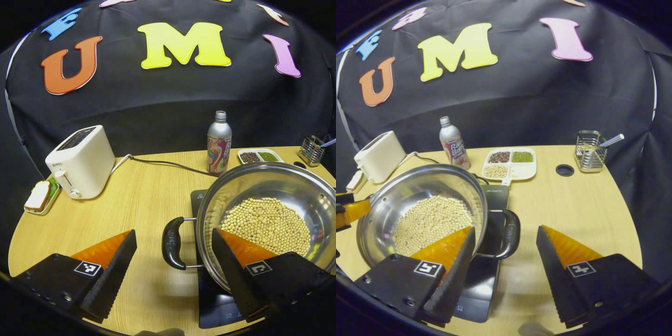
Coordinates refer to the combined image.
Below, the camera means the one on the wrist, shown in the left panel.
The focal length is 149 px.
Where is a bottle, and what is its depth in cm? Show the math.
Location: (219, 145)
Endpoints: (207, 142), (231, 142)
Size in the image = 231 − 207 = 24 px
True size ≈ 6.0 cm
Depth = focal length × true size / size in the image = 149 × 6.0 / 24 = 37.2 cm
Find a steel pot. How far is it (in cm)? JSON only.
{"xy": [299, 195], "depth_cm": 21.7}
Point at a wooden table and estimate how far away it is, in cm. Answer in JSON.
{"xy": [141, 195], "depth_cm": 37.6}
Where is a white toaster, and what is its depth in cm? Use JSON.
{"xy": [81, 161], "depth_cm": 30.8}
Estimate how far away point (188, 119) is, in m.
0.551
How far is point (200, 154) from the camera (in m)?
0.515
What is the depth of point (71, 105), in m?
0.441
